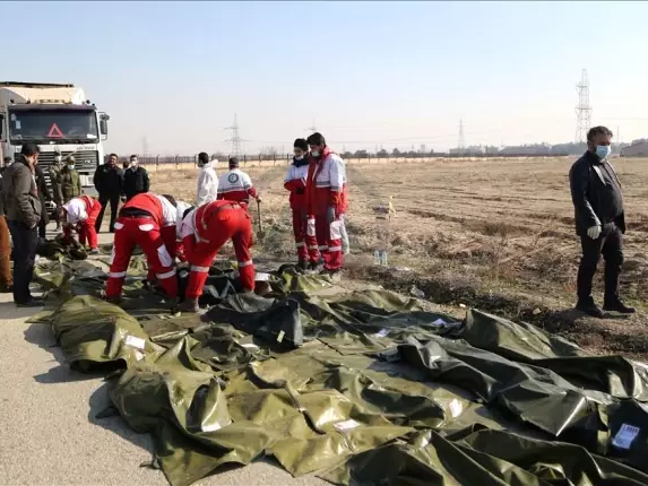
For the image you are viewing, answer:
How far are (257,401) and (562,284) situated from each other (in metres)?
5.62

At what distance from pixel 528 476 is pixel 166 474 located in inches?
73.9

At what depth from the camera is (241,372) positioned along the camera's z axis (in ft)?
14.7

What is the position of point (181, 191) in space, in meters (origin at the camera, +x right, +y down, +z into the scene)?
(-6.73, -2.43, 27.85)

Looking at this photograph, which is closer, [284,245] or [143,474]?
[143,474]

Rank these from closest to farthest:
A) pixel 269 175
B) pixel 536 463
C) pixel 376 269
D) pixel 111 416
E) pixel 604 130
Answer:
pixel 536 463
pixel 111 416
pixel 604 130
pixel 376 269
pixel 269 175

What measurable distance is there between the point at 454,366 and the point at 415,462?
142 cm

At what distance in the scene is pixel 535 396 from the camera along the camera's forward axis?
3835mm

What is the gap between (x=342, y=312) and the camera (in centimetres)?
619

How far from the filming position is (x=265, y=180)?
16.2 m

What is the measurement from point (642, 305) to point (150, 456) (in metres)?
5.90

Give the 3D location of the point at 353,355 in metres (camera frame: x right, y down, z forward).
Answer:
(0.25, 0.96, 5.07)

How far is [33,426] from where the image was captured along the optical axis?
12.4 ft

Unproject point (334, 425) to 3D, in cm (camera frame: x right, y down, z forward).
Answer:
(6, 113, 366)

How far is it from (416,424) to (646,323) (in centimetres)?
349

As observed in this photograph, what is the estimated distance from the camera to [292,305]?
558cm

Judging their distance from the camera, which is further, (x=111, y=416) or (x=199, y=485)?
(x=111, y=416)

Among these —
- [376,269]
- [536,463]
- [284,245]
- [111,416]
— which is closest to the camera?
[536,463]

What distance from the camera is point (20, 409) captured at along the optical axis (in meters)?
4.04

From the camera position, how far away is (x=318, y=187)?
8.70 m

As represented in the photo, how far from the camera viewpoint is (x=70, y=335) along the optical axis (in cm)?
521

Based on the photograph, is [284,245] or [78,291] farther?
[284,245]

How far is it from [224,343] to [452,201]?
692 inches
